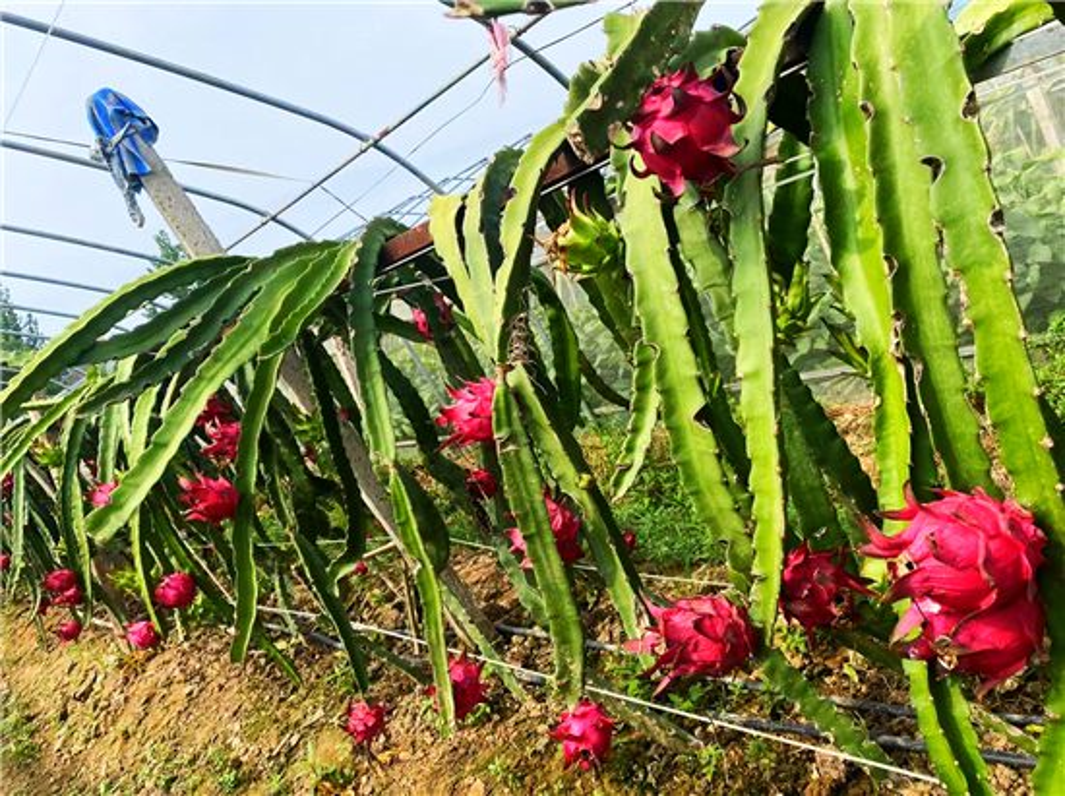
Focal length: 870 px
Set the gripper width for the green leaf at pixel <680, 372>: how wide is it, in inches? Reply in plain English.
Looks like 1.8 inches.

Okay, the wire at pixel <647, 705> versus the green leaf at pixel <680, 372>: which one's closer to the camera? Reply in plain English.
It looks like the green leaf is nearer.

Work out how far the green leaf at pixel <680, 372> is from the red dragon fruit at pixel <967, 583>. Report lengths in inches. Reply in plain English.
~14.2 inches

